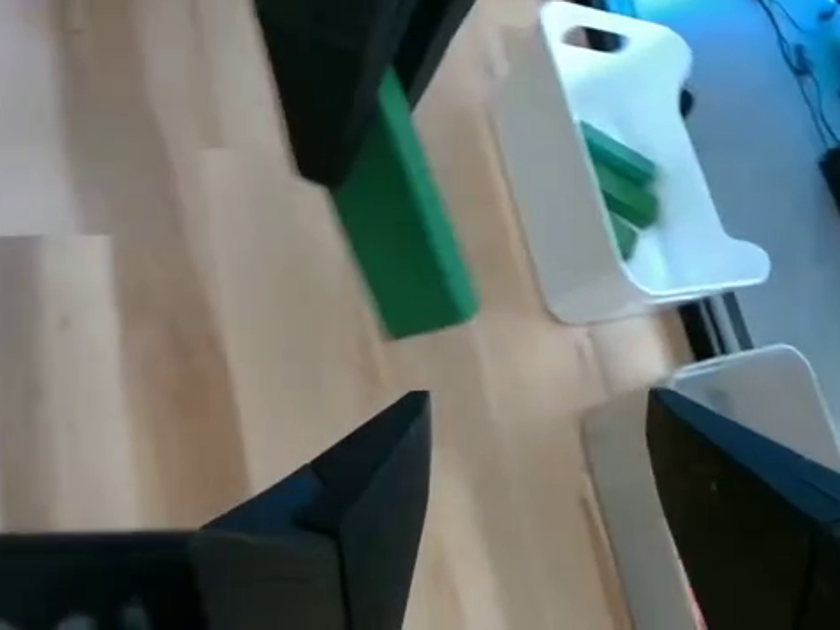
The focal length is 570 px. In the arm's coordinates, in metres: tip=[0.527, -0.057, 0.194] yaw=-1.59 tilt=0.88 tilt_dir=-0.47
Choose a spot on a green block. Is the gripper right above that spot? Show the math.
Green block: at (384, 199)
Spot straight below the gripper: (315, 499)
Gap right in the picture ~ -0.020 m (as if seen from straight overhead; perspective puts the point's pixel right of the landing spot)
Gap up in the picture ~ 0.074 m
Picture right, in the arm's axes = (cos(yaw), sin(yaw)) = (cos(-1.59), sin(-1.59)) = (-0.019, -1.000)
Picture up, in the arm's axes = (-sin(yaw), cos(yaw)) = (1.000, -0.019)
Move = gap right * picture right + gap up * picture up = -0.020 * (-0.019, -1.000) + 0.074 * (1.000, -0.019) = (0.074, 0.019) m
Goal = tip + move = (0.527, -0.057) + (0.074, 0.019) = (0.601, -0.038) m
Distance to move = sqrt(0.074**2 + 0.019**2) = 0.076 m
Lined up (within 0.02 m)? 0.076 >= 0.02, so no
